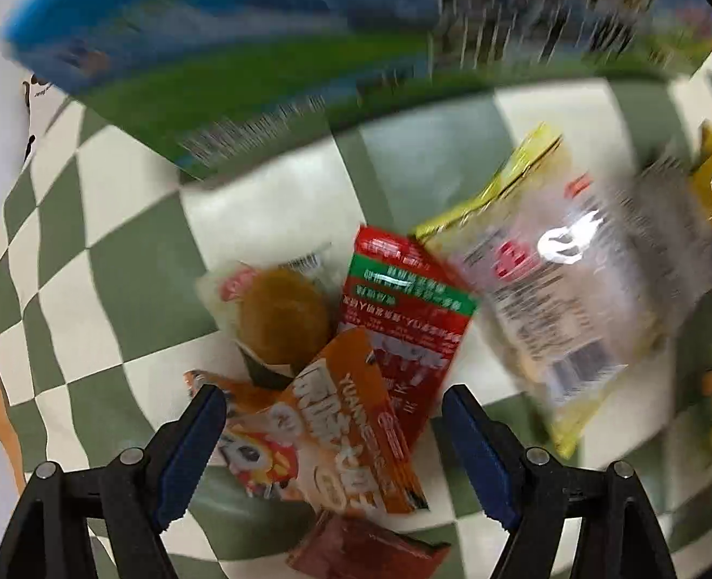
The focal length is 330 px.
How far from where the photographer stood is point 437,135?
0.131 metres

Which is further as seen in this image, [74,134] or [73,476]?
[74,134]

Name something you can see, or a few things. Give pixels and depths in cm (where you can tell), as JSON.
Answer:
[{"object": "checked cloth", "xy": [141, 265], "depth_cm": 16.6}, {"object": "orange packet", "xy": [331, 433]}]

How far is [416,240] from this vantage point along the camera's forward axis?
0.423 feet

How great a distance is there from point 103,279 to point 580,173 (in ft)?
0.904

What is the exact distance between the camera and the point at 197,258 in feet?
0.523

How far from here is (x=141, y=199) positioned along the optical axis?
0.164 metres

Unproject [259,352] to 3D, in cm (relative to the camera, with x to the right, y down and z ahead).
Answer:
(-4.0, 2.6, 13.2)

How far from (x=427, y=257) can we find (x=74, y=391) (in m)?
0.273

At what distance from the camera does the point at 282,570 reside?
0.158m

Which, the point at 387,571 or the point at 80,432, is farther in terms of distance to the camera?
the point at 80,432

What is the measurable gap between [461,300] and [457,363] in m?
0.029

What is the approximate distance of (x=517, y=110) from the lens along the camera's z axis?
0.393 ft

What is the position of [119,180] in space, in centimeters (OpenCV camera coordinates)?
(-15.1, -7.2, 16.6)

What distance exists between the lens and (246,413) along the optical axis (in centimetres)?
13.6

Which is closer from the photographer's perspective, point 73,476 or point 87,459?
point 73,476

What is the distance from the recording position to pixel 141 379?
0.171 m

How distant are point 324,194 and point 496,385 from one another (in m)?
0.116
